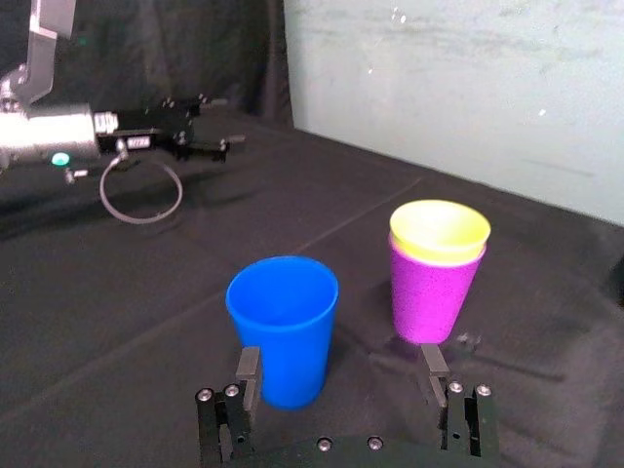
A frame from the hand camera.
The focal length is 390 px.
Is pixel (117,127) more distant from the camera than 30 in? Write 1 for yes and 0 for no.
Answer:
0
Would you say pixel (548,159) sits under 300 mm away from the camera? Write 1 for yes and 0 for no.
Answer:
0
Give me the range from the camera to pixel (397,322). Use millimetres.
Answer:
293 mm
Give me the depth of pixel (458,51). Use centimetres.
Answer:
74 cm
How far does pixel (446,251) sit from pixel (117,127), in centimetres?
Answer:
35 cm
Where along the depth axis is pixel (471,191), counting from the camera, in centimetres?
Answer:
50 cm
